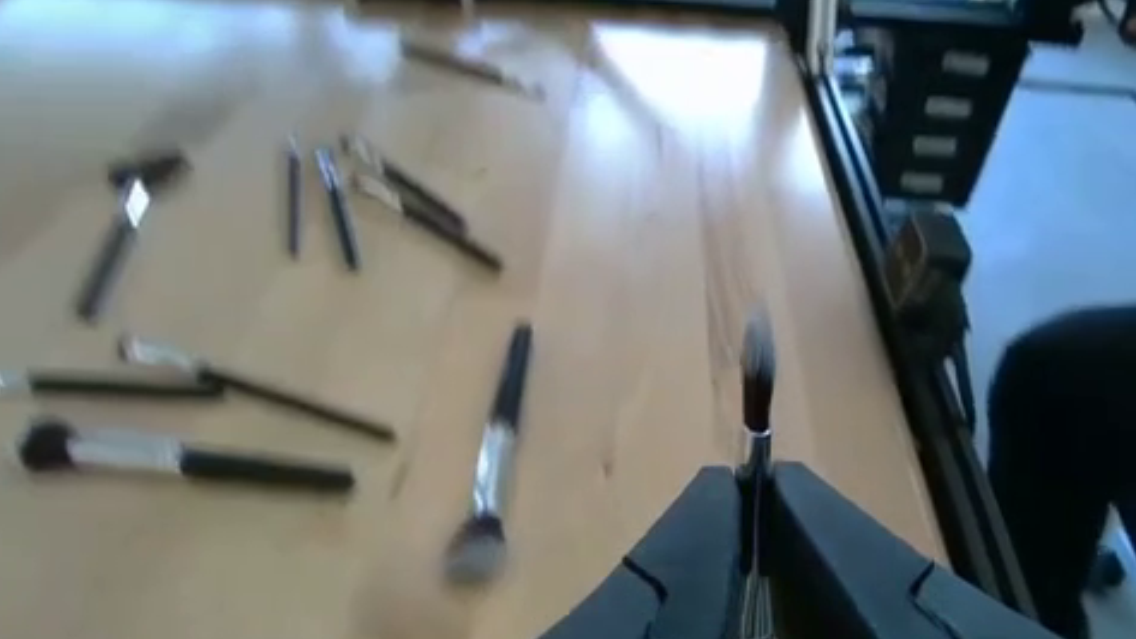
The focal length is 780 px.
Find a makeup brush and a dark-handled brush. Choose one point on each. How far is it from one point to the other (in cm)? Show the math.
Makeup brush: pixel (479, 548), depth ≈ 31.5 cm
Dark-handled brush: pixel (56, 450), depth ≈ 32.3 cm
Difference in the image plane ≈ 18.4 cm
Depth difference = 32.3 - 31.5 = 0.8 cm
Straight-line distance = sqrt(difference in the image plane^2 + depth difference^2) = sqrt(18.4^2 + 0.8^2) = 18.4 cm
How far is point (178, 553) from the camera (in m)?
0.304
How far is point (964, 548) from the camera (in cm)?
33.0
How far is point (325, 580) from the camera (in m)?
0.301
